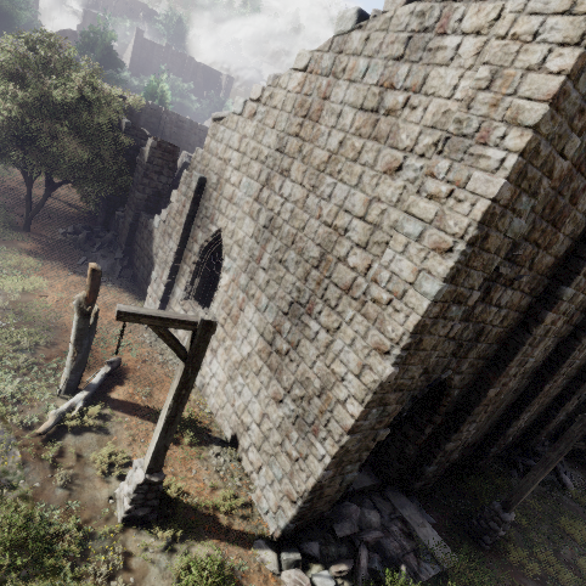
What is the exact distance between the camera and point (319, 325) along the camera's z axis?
8.66m

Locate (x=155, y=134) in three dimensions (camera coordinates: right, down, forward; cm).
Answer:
(-1087, -1235, 3051)

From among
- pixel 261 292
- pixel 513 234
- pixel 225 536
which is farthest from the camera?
pixel 261 292

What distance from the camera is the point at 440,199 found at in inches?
256

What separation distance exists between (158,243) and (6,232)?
23.8ft

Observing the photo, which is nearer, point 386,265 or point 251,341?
point 386,265

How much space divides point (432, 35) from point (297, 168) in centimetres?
376

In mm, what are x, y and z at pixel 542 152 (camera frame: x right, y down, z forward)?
(3562, -1997, 5936)

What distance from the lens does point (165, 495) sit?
823 cm

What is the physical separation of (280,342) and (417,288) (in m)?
4.03

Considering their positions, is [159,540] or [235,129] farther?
[235,129]

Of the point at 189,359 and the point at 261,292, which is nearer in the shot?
the point at 189,359

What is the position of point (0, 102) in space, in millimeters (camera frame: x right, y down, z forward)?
(-11335, -7336, 14789)

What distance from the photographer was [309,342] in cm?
882

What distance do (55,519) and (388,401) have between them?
675 cm

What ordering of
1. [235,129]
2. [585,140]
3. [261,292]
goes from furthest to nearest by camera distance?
[235,129], [261,292], [585,140]

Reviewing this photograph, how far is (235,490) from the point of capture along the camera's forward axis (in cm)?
922

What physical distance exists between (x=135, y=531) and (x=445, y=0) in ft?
37.1

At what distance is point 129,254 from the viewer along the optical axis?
1856 cm

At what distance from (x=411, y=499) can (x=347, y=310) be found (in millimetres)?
7430

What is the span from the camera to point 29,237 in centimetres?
1750

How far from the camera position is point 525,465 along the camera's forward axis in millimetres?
16764

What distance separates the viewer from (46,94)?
15.2 meters
